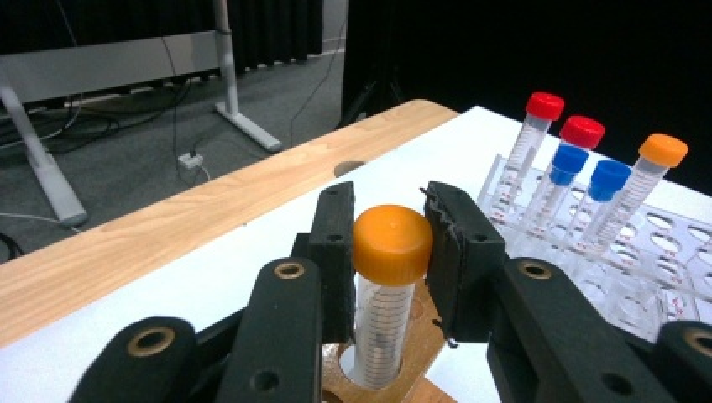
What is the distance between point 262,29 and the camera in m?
2.098

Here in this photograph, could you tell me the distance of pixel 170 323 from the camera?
0.061 m

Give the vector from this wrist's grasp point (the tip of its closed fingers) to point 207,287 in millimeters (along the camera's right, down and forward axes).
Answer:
(-111, 52, 135)

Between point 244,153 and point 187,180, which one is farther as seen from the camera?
point 244,153

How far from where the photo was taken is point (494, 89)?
1.091 meters

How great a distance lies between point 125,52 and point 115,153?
1.268 feet

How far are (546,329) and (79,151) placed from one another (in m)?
1.765

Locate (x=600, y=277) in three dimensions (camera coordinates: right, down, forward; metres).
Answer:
(0.147, 0.046, 0.216)

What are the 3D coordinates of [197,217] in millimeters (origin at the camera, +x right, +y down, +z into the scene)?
(-142, 14, 329)

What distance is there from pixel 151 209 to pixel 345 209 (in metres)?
0.302

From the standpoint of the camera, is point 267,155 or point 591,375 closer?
point 591,375

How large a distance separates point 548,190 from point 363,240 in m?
0.180

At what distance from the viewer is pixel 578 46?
861mm

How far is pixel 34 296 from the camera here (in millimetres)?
251

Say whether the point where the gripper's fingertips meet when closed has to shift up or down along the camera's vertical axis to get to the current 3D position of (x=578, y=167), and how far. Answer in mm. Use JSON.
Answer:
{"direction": "up", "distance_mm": 26}

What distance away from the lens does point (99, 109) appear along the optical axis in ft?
5.471

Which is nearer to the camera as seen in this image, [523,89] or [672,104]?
[672,104]

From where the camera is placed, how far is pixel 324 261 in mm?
77

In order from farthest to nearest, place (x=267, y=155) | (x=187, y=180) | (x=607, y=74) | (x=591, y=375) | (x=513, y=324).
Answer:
1. (x=267, y=155)
2. (x=187, y=180)
3. (x=607, y=74)
4. (x=513, y=324)
5. (x=591, y=375)

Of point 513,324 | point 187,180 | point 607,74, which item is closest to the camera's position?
point 513,324

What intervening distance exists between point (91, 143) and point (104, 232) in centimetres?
147.3

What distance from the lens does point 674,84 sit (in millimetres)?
740

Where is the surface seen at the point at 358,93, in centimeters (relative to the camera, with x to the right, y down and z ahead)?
(1.6, -44.4, 149.2)

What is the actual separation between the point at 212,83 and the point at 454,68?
4.685 ft

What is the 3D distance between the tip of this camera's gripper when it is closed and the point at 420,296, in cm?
5.3

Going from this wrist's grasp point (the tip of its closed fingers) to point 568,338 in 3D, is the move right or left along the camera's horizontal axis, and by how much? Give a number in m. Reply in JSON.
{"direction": "right", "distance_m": 0.022}

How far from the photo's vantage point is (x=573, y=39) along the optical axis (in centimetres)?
86.6
